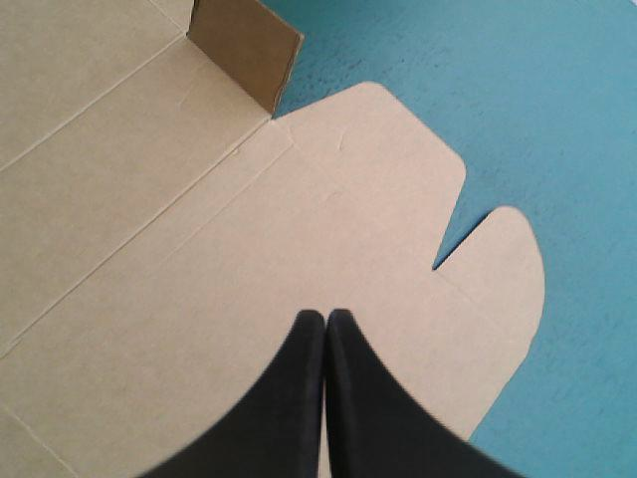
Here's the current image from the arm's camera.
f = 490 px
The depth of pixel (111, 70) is 15.3 inches.
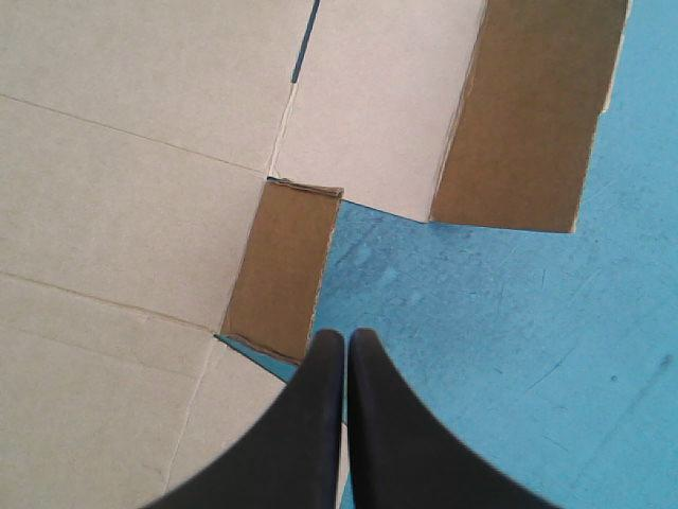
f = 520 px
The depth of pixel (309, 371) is 3.8 inches.
